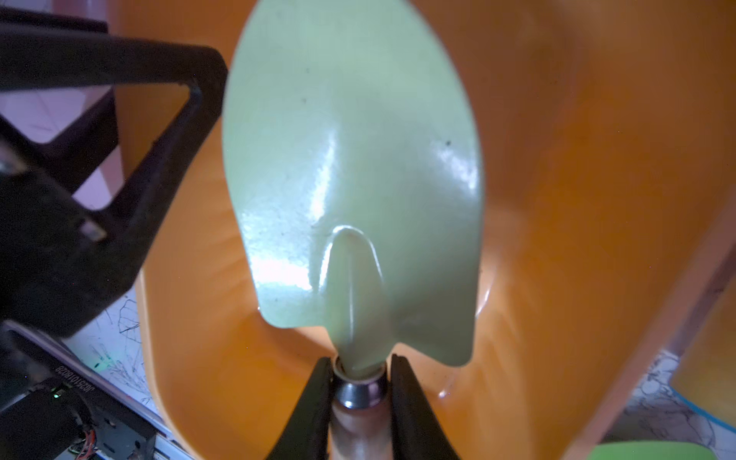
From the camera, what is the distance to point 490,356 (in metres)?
0.125

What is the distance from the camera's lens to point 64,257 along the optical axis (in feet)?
0.207

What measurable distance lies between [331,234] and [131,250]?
2.31 inches

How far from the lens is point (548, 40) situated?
0.099 metres

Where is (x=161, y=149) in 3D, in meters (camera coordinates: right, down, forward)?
(-0.064, -0.023, 0.082)

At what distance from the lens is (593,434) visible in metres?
0.072

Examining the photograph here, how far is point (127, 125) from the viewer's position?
0.085 m

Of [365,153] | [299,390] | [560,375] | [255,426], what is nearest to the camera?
[365,153]

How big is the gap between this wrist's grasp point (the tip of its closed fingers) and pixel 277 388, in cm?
9.3

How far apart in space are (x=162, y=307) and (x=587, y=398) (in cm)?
16.2

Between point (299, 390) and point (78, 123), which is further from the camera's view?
point (299, 390)

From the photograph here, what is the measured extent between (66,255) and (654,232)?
14.9 centimetres

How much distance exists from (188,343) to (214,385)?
0.028 metres

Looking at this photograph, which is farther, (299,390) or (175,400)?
(299,390)

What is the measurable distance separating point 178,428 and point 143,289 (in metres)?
0.069

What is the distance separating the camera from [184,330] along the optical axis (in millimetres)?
131

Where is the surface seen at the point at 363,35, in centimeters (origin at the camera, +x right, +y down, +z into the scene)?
(0.0, -3.6, 5.3)

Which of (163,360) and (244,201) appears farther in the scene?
(163,360)

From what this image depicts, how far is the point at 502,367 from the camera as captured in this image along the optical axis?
115 mm

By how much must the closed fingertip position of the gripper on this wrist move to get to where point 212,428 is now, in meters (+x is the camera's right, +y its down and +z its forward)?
(-0.077, 0.047, 0.037)

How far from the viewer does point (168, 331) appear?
0.404ft

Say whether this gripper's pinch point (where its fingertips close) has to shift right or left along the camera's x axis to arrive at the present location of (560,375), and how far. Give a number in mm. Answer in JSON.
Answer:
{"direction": "right", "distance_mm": 64}

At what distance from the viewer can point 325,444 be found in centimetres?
7.3

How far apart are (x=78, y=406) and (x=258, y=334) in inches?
10.06

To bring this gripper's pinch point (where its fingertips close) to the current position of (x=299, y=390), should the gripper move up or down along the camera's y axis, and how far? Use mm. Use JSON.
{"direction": "down", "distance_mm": 46}

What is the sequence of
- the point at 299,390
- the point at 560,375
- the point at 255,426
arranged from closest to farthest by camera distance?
the point at 560,375
the point at 255,426
the point at 299,390

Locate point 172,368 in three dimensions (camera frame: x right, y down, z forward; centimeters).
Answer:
(-9.4, 6.6, 12.7)
